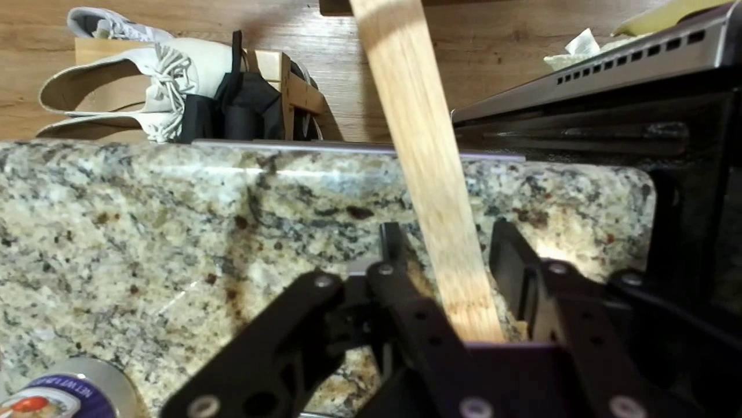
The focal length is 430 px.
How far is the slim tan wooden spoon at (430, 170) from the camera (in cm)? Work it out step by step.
Real span ≈ 2.1 cm
Edge pixels: (404, 177), (461, 162)
Apparent span = sqrt((461 - 404)^2 + (177 - 162)^2) = 59 px
Depth = focal length * real span / apparent span = 430 * 2.1 / 59 = 15.3 cm
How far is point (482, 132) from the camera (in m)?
0.510
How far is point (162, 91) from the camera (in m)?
0.521
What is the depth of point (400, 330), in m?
0.092
